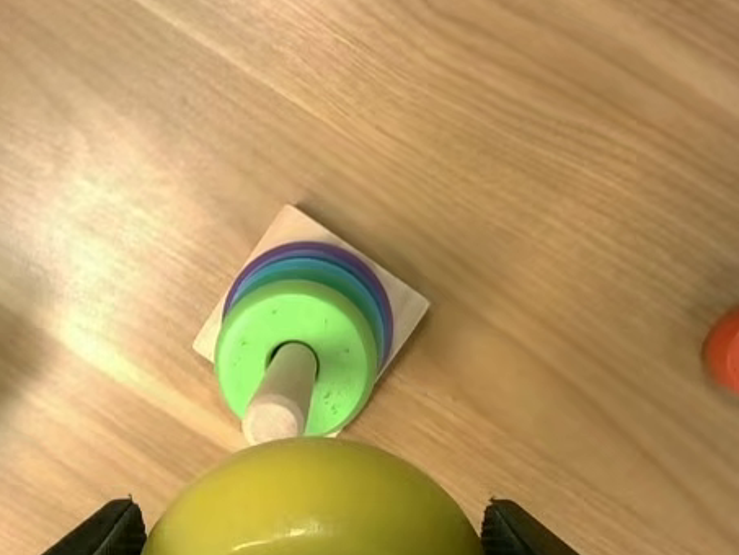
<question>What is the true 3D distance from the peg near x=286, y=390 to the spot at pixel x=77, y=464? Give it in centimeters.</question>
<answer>23.2cm</answer>
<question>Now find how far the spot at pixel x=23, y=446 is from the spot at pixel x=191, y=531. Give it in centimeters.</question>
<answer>29.9cm</answer>
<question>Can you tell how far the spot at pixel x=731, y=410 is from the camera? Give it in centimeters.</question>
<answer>33.1cm</answer>
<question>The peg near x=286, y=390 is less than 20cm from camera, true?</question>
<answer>yes</answer>
